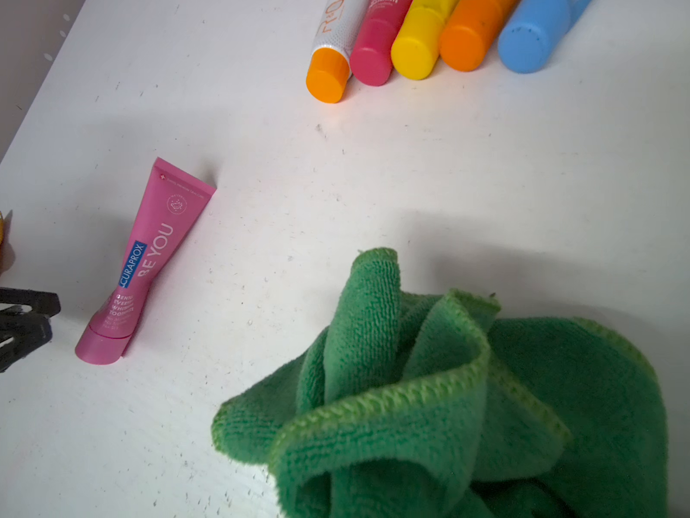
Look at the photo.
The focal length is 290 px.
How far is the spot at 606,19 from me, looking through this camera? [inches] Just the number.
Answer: 5.1
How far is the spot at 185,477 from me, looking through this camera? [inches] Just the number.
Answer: 7.1
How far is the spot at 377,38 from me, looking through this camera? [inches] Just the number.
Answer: 6.3
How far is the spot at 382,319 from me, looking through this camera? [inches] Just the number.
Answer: 3.0
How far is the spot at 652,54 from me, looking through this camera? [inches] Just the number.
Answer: 4.7
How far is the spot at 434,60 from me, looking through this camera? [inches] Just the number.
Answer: 6.0
